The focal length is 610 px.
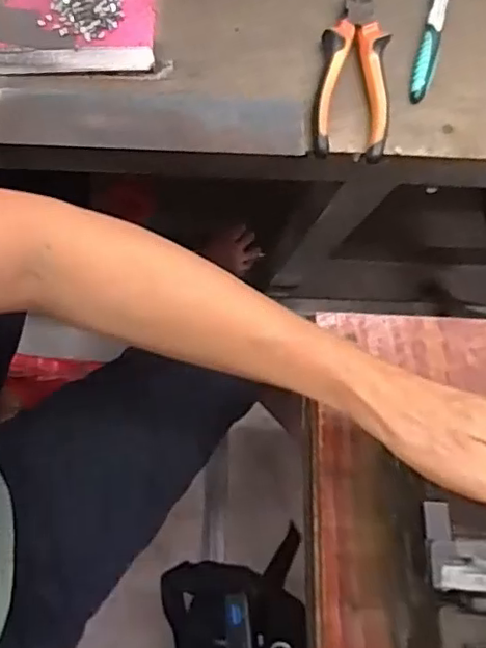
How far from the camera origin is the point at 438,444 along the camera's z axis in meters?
0.350

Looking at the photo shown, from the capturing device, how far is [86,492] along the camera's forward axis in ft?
1.746

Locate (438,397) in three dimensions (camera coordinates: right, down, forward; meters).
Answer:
(0.102, 0.034, 0.364)

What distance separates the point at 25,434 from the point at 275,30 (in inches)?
16.58

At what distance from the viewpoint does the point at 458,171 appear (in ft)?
1.692

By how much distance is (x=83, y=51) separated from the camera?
0.453 metres

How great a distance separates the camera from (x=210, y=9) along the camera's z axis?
488 millimetres

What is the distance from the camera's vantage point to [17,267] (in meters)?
0.331

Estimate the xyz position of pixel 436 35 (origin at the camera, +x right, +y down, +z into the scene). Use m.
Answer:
(0.157, -0.237, 0.486)

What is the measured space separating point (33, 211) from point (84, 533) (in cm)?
29.6

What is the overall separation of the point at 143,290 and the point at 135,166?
0.187m

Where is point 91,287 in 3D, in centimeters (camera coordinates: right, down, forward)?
(-8.9, -2.3, 35.0)

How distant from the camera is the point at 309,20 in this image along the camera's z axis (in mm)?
491

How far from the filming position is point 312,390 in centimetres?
37.3

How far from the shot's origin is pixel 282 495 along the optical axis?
1.112m
